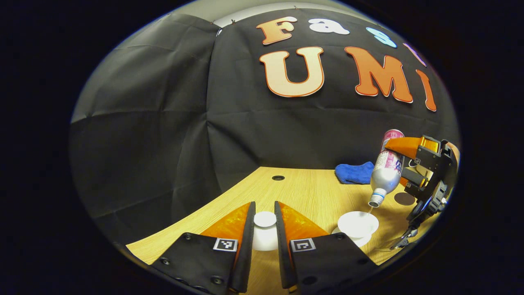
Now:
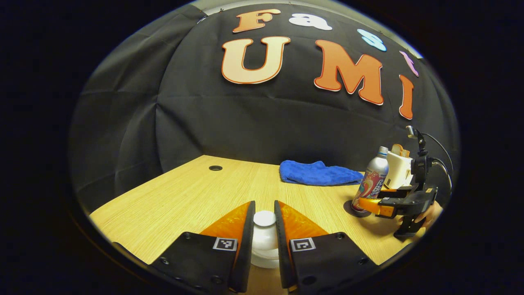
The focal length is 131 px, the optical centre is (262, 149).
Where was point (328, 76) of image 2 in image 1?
[366, 83]
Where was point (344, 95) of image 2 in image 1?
[382, 98]
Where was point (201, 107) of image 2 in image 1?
[255, 121]
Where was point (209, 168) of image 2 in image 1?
[272, 178]
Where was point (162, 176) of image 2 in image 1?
[231, 190]
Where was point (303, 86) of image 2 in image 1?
[347, 94]
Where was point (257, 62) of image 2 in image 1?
[300, 74]
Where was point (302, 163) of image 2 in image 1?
[354, 165]
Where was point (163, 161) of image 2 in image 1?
[220, 176]
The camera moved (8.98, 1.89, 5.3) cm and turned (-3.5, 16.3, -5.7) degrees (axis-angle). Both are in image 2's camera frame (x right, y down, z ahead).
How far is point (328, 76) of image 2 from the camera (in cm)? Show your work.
Same point in image 1: (366, 83)
Lens distortion: too large to triangulate
Estimated depth ≈ 40.5 cm
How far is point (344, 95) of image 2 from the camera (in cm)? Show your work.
Same point in image 1: (382, 98)
Lens distortion: too large to triangulate
Estimated depth ≈ 42.0 cm
